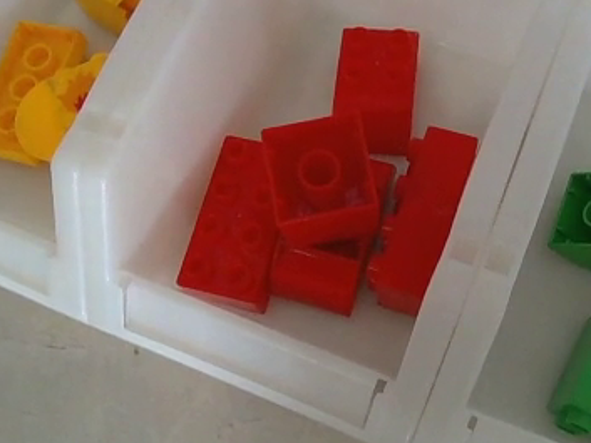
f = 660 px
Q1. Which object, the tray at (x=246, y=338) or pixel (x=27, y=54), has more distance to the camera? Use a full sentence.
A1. Given the tray at (x=246, y=338) and pixel (x=27, y=54), the farther one from the lens is pixel (x=27, y=54).

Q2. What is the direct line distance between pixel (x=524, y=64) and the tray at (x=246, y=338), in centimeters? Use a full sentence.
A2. The segment joining pixel (x=524, y=64) and the tray at (x=246, y=338) has a length of 12.0 cm.

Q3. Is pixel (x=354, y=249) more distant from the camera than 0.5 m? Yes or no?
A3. no

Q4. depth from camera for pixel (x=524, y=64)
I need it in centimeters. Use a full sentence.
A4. The range from the camera to pixel (x=524, y=64) is 19.4 cm.

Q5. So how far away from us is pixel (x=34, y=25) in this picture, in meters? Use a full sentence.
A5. From the viewpoint of this photo, pixel (x=34, y=25) is 0.309 m away.

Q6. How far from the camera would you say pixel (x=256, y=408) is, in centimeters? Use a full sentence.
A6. The estimated depth of pixel (x=256, y=408) from the camera is 24.7 cm.

